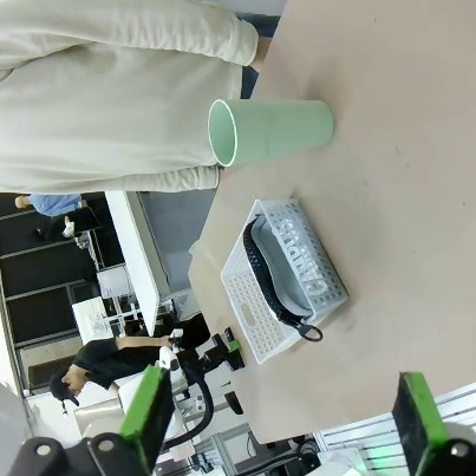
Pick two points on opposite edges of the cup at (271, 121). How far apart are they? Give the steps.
Actual span ≈ 6.9 cm
Edge pixels: (271, 100), (271, 157)
Apparent span = 157 − 100 = 57 px
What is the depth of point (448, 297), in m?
0.450
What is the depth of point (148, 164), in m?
0.825
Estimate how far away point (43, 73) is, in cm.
60.9
